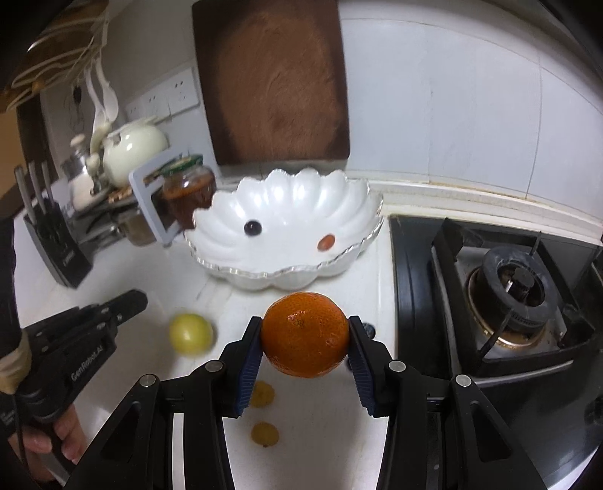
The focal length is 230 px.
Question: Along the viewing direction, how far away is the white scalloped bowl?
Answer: approximately 41.3 cm

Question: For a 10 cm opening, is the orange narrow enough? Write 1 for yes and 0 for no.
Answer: 1

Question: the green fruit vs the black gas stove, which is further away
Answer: the black gas stove

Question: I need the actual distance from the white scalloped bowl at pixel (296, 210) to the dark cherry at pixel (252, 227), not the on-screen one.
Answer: approximately 9.5 cm

